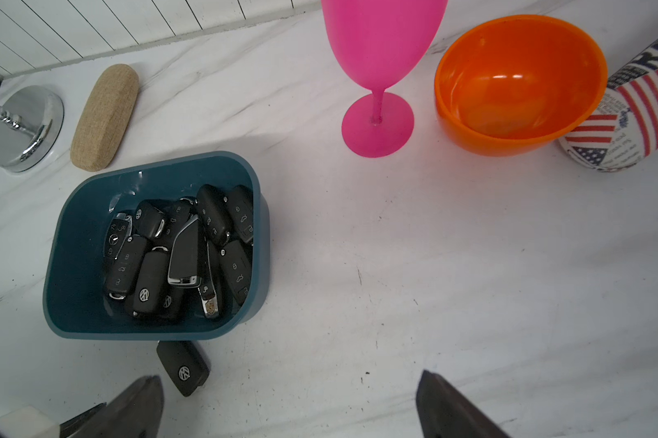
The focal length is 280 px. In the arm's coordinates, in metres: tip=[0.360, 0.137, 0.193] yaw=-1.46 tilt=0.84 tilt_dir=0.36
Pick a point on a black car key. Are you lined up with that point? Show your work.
Black car key: at (238, 199)
Where the gripper would land if lowered vertically: (341, 359)
Error right in the picture ~ -0.100 m
Error up in the picture ~ 0.150 m
Picture right, in the arm's axes = (cos(yaw), sin(yaw)) = (cos(-1.46), sin(-1.46)) = (0.111, -0.994)
Picture up, in the arm's axes = (-sin(yaw), cos(yaw)) = (0.994, 0.111)
Move = error right * picture right + error up * picture up = -0.100 * (0.111, -0.994) + 0.150 * (0.994, 0.111) = (0.138, 0.116) m
Target = tip + move = (0.360, 0.137) + (0.138, 0.116) = (0.498, 0.253) m
Distance to move = sqrt(0.138**2 + 0.116**2) = 0.180 m
Lined up (within 0.02 m)? 0.180 >= 0.02, so no
